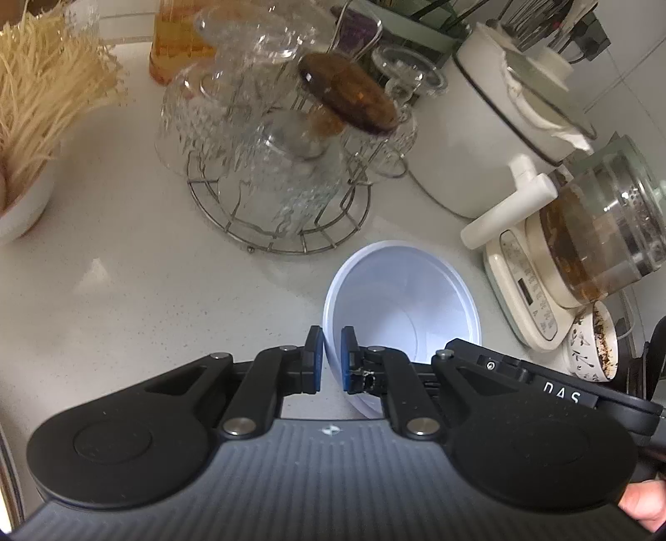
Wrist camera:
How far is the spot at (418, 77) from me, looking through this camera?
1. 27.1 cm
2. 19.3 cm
2
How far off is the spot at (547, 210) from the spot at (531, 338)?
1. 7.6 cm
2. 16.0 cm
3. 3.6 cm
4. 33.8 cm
2
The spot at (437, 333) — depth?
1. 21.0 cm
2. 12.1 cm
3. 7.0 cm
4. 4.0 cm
1
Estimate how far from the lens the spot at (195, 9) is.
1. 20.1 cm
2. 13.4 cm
1
